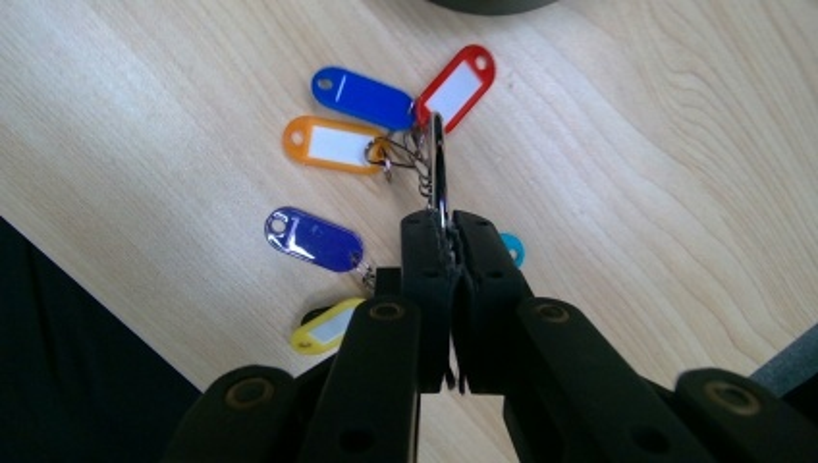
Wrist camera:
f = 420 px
With the red tag located at x=458, y=87 as the reference, the orange tag located at x=330, y=145 lies to the left in the picture.
From the blue tag located at x=361, y=99, the spot where the red tag located at x=458, y=87 is lies, in the camera's frame, 0.04m to the right, 0.01m up and 0.01m forward.
